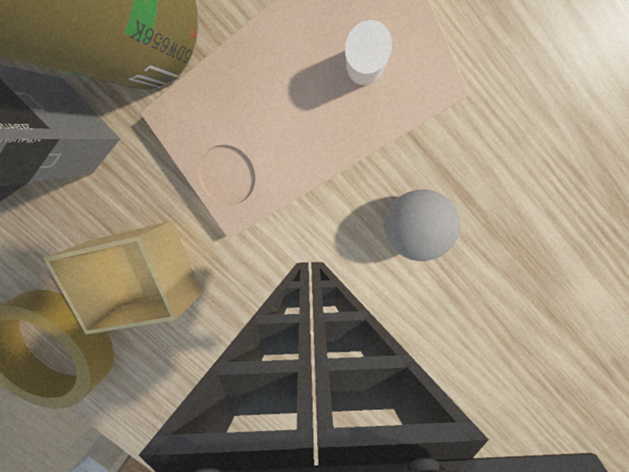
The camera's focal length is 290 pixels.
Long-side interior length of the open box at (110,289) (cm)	7
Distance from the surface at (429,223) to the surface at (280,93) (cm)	10
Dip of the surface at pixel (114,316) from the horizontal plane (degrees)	90
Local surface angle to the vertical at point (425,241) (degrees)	81
